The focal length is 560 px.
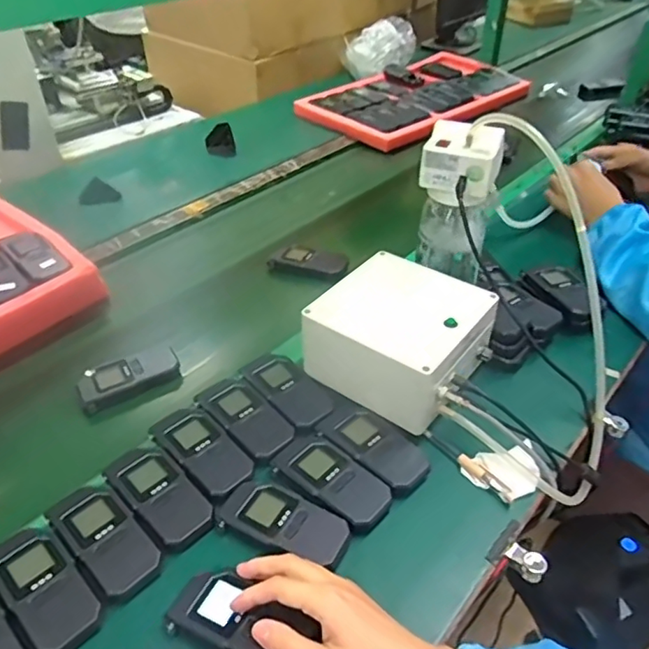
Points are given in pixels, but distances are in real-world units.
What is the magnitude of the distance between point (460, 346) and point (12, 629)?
0.456 m

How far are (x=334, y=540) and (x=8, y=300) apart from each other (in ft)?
1.672

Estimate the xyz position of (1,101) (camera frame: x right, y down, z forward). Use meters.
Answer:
(-0.559, -0.384, 0.963)

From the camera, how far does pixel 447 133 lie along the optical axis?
0.644 metres

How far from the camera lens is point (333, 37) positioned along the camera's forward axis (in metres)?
1.423

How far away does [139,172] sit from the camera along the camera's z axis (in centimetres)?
112.7

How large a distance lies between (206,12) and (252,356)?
33.64 inches

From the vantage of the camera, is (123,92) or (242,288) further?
(123,92)

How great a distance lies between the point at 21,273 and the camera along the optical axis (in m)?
0.724

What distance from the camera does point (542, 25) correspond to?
1.986m

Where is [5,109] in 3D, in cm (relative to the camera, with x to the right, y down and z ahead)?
(-55.7, -37.4, 97.2)

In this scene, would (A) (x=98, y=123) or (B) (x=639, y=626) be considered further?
(A) (x=98, y=123)

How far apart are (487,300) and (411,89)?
0.939m

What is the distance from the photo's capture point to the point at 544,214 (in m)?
0.851

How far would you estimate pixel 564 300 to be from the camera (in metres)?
0.708

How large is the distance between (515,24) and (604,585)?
75.48 inches

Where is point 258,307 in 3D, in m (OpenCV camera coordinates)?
(-0.116, -0.030, 0.974)

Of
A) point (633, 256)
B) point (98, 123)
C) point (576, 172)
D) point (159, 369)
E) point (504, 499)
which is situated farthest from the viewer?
point (98, 123)

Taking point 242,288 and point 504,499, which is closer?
point 504,499

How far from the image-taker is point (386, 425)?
58.4 centimetres

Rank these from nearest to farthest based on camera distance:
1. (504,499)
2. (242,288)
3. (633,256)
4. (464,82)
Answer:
(504,499) < (633,256) < (242,288) < (464,82)

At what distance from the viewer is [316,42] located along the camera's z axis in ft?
4.646

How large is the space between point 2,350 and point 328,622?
0.536 meters
